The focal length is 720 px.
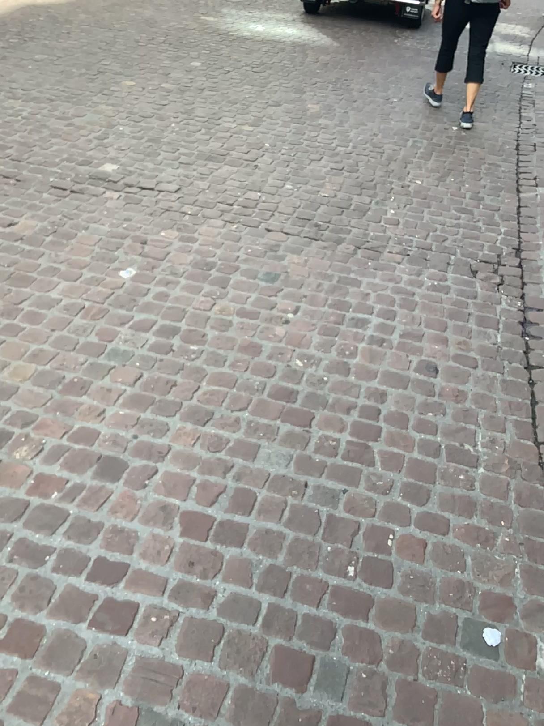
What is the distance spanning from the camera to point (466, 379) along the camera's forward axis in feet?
8.37

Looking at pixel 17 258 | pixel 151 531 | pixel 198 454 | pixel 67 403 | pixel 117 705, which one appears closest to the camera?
pixel 117 705

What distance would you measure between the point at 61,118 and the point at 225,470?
3.38m

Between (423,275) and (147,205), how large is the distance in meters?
1.40

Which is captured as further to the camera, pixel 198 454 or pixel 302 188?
pixel 302 188

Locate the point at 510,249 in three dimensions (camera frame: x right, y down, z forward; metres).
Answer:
(1.16, -0.55, 3.48)

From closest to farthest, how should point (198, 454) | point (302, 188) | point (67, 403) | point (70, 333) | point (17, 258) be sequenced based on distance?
point (198, 454)
point (67, 403)
point (70, 333)
point (17, 258)
point (302, 188)

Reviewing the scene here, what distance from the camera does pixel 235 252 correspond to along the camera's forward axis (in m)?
3.21

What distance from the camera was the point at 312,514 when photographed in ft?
6.49

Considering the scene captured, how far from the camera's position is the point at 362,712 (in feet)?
5.04

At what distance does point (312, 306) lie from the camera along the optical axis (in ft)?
9.46

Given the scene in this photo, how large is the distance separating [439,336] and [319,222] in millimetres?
1064

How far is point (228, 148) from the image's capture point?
4348mm

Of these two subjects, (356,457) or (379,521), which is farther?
(356,457)

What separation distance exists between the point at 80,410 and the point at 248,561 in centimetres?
77

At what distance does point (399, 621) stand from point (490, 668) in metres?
0.22

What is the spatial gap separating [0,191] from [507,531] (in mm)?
2846

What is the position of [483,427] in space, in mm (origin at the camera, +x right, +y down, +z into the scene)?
(687, 207, 2345)

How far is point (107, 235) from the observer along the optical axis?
3238mm

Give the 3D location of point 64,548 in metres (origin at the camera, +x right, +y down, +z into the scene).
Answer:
(-0.52, 0.46, 1.81)

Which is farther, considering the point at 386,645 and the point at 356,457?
the point at 356,457

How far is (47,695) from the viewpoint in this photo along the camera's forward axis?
1514 mm

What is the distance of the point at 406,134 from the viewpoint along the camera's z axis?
191 inches
